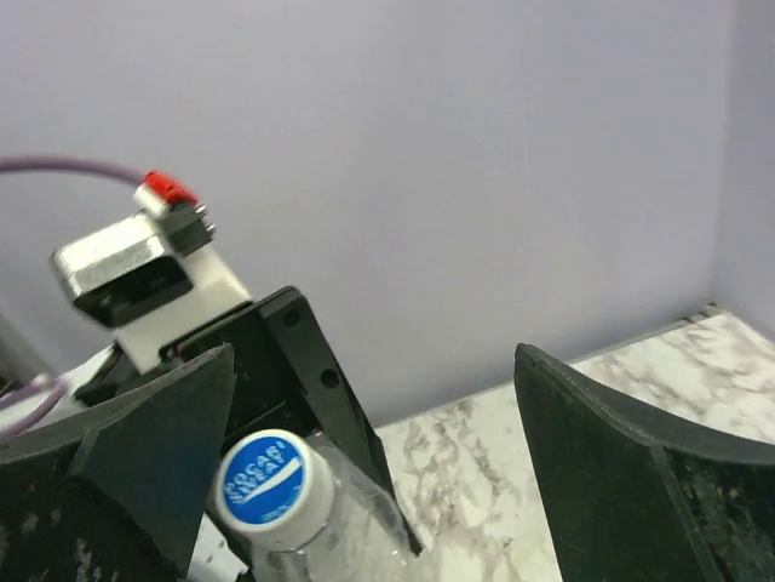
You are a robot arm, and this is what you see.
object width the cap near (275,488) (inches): 1.4
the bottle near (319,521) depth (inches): 5.5
